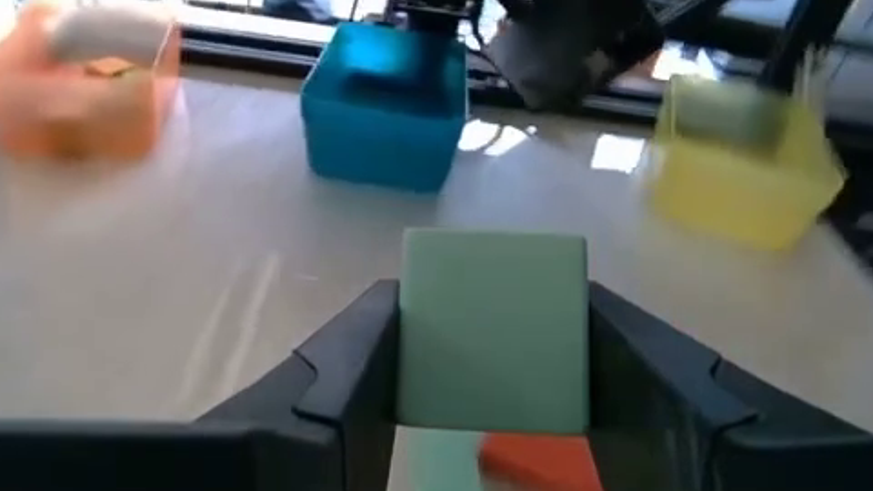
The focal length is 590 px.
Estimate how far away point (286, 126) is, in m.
0.520
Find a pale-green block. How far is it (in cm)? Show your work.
Pixel: (493, 353)
Opposite edges: (491, 430), (497, 232)
Apparent size = √((497 - 491)² + (430 - 232)²) = 198 px
Actual size ≈ 2.8 cm
Distance from the camera = focal length · actual size / apparent size = 590 · 2.8 / 198 = 8.3 cm
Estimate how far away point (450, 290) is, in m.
0.086
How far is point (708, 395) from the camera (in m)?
0.064
